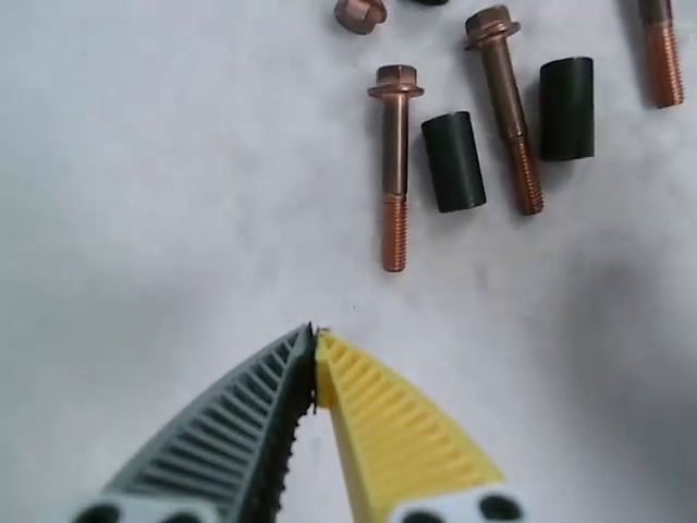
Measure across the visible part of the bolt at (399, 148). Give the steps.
Physical size ≈ 6.4 cm
Endpoints: (393, 66), (407, 236)
Size in the image = √((407 - 393)² + (236 - 66)²) = 171 px
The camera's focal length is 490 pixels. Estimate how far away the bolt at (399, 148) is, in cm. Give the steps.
Depth = focal length × physical size / size in the image = 490 × 6.4 / 171 = 18.3 cm
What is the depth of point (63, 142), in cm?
20.3
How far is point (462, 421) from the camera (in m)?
0.203
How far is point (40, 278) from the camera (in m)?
0.210
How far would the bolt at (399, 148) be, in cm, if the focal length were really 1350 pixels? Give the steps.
Depth = focal length × physical size / size in the image = 1350 × 6.4 / 171 = 50.5 cm
